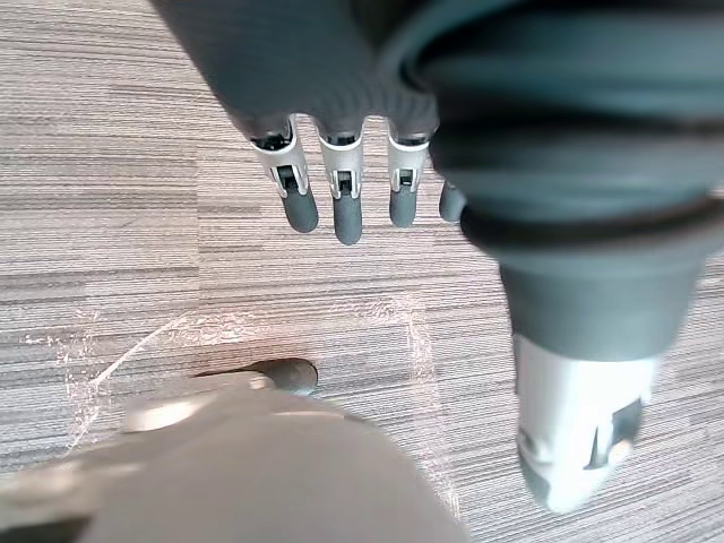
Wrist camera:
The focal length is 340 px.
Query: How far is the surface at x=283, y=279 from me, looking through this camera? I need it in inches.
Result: 21.3
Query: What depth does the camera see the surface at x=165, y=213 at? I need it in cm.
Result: 51.8
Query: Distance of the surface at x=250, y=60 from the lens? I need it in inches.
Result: 2.4
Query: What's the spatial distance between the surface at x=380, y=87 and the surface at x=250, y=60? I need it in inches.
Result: 0.9
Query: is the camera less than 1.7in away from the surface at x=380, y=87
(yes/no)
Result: No
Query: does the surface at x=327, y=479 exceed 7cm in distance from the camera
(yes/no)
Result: Yes
